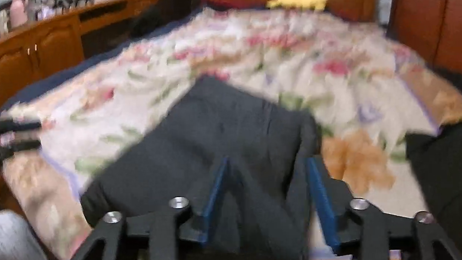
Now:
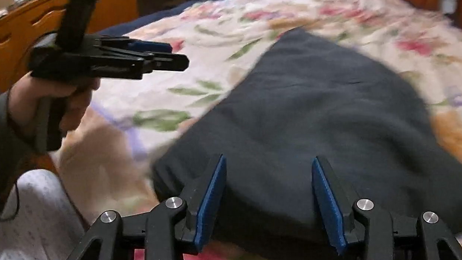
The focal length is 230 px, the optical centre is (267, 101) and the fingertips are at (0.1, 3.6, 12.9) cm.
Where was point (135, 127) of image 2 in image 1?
[75, 172]
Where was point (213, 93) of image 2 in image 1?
[132, 140]
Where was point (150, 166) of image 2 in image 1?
[81, 202]
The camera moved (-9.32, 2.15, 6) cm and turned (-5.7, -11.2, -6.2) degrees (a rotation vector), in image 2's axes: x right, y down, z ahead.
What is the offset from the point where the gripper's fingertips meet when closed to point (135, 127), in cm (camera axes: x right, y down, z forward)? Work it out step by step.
Same point in image 1: (75, 172)
Lens distortion: too large to triangulate
Estimated depth ~ 27.9 cm
Right of the camera ~ -18.4 cm
Down from the camera ~ 3.7 cm
Offset = (right, down, depth) - fingertips = (-18.4, 3.7, 27.9) - (0.1, 3.6, 12.9) = (-18.5, 0.1, 15.0) cm
Between the fingers? no
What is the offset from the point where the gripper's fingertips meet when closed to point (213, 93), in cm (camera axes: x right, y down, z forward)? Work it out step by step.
Same point in image 1: (132, 140)
Lens distortion: too large to triangulate
Estimated depth ~ 37.1 cm
Right of the camera ~ -9.0 cm
Down from the camera ~ -1.4 cm
Offset = (right, down, depth) - fingertips = (-9.0, -1.4, 37.1) - (0.1, 3.6, 12.9) = (-9.1, -5.0, 24.2) cm
Between the fingers? no
